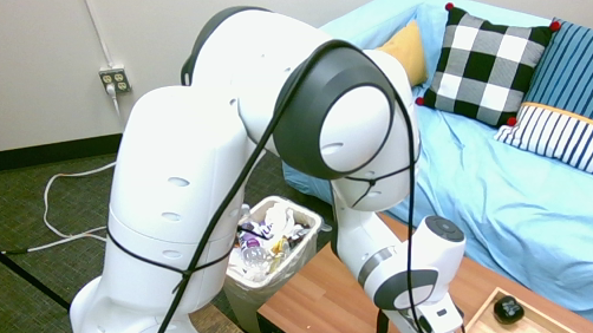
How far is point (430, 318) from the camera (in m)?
0.781
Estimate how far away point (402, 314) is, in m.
0.866
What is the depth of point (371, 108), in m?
0.359
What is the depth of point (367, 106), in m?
0.357
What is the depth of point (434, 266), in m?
0.722
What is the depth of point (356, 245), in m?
0.744
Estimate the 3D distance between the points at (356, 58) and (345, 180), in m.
0.190
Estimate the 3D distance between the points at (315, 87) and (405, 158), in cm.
19.0
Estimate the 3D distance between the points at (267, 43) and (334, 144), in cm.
10.8
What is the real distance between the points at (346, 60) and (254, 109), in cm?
8.9
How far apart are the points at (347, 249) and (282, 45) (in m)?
0.421
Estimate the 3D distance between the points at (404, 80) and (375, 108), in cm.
12.6
